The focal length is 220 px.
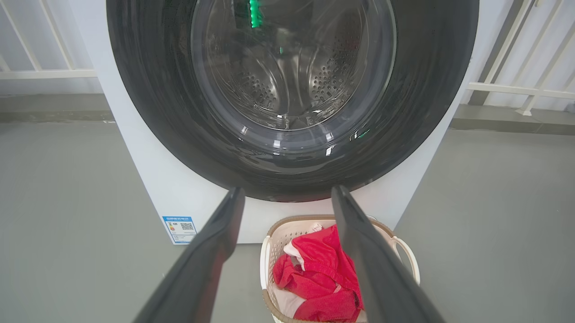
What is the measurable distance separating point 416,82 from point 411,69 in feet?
0.070

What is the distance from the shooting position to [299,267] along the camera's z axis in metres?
0.520

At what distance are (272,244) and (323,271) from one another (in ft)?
0.429

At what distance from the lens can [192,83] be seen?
352 millimetres

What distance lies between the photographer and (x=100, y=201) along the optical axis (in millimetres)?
761

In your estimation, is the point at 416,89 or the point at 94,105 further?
the point at 94,105

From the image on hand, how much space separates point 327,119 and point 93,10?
395 mm

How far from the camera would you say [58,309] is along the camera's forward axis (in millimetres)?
487

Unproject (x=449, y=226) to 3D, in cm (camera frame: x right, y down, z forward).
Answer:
(55.0, 18.7, 74.6)

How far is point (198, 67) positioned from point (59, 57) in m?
1.346

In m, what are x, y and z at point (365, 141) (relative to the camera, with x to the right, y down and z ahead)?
(0.138, -0.057, 0.401)

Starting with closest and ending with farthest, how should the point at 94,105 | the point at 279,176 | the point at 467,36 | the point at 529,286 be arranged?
the point at 467,36, the point at 279,176, the point at 529,286, the point at 94,105

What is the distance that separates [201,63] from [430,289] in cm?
73.9

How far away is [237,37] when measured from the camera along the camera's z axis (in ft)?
1.137

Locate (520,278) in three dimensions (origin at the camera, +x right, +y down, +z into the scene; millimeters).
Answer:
(665, 306, 598)

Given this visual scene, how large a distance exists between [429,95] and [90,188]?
110.6 centimetres

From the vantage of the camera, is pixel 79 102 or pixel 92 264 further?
pixel 79 102

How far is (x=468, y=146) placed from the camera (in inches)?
47.85

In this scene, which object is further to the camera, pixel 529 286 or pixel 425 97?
pixel 529 286

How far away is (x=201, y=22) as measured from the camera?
0.321m

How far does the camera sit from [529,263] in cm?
63.8

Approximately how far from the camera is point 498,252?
665mm

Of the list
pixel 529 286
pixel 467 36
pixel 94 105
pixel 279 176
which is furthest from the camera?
pixel 94 105
